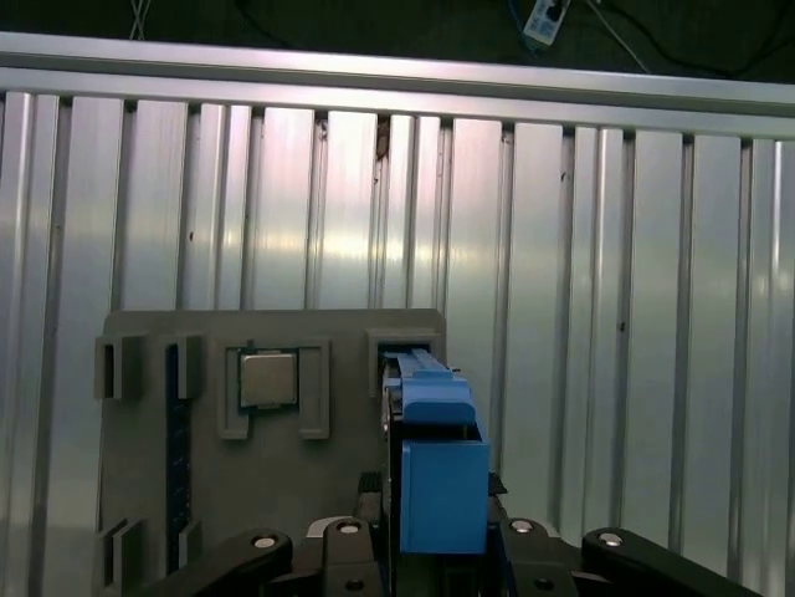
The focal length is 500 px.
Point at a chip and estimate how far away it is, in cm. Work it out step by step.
Location: (267, 379)
Edge pixels: (240, 379), (297, 379)
Apparent size = 297 - 240 = 57 px
Physical size ≈ 3.3 cm
Depth = focal length × physical size / apparent size = 500 × 3.3 / 57 = 28.9 cm
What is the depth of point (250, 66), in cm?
31.1
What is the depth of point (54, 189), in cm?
30.6
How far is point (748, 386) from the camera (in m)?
0.319
